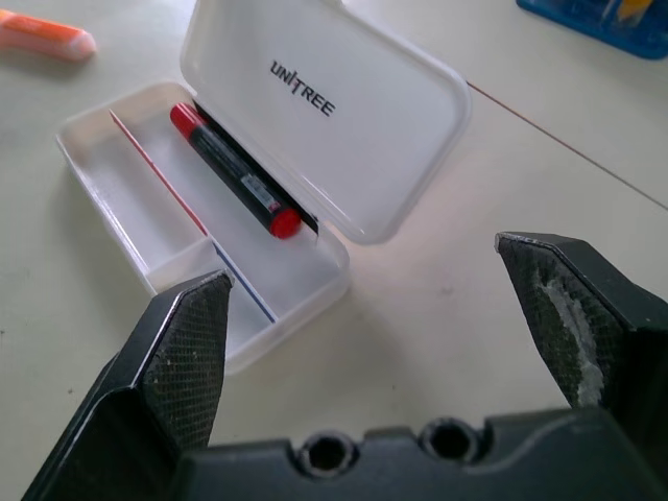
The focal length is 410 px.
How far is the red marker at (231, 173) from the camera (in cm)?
23.4
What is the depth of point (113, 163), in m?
0.249
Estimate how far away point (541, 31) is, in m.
0.350
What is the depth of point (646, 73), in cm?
32.5
